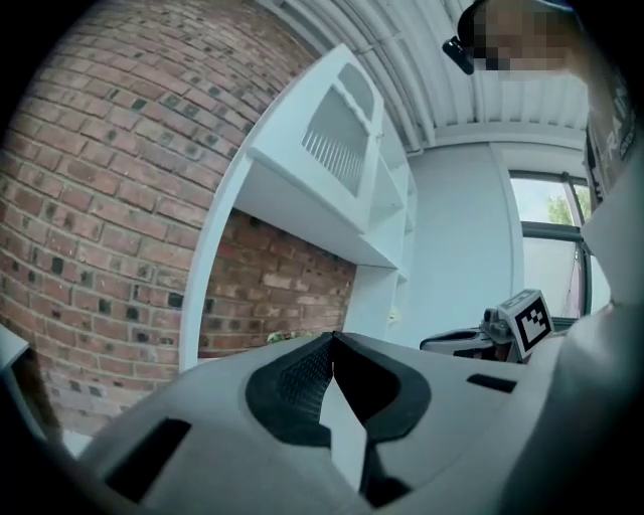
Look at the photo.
The camera sees pixel [406, 162] at a depth of 30.0 inches.
In terms of distance to the camera, between pixel [303, 150] and pixel [431, 229] the larger belongs to pixel [431, 229].
How much farther pixel [440, 144] is than pixel [350, 203] from the camera: 32.1 inches.
The actual distance between pixel [440, 144] and pixel [350, 203] is close to 67.8 inches.
